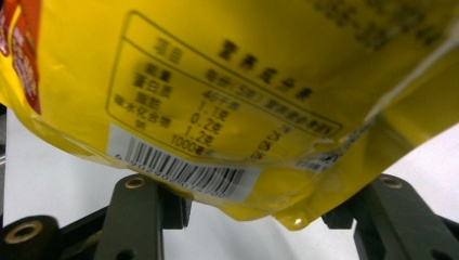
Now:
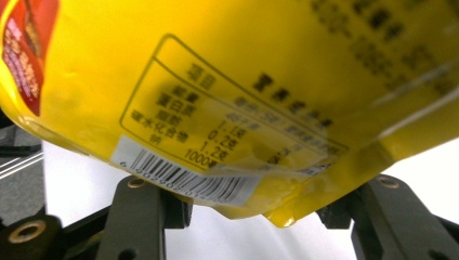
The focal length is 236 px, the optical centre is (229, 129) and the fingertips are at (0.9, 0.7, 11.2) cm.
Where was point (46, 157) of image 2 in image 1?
[8, 163]
